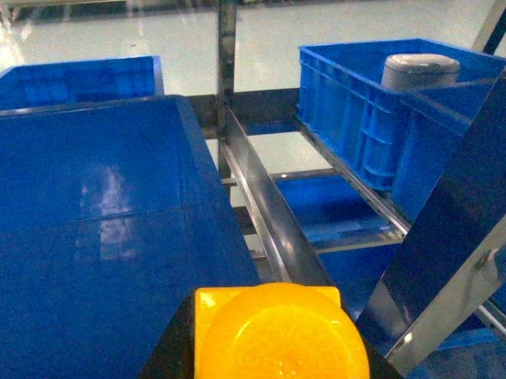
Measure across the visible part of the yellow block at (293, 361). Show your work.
Real size ≈ 3.3 cm
Edge pixels: (194, 361), (368, 361)
Size in pixels = 368 - 194 = 174 px
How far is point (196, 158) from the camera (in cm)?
34.9
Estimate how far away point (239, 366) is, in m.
0.062
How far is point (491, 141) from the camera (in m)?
0.158
